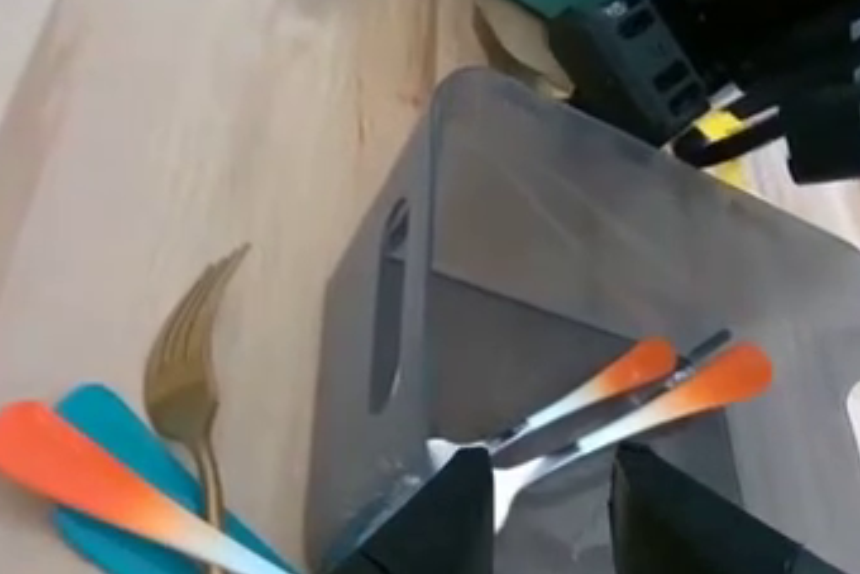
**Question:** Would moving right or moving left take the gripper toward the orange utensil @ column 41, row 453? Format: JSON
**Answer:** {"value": "left"}

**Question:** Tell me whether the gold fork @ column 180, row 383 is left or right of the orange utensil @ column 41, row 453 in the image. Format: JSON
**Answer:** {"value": "right"}

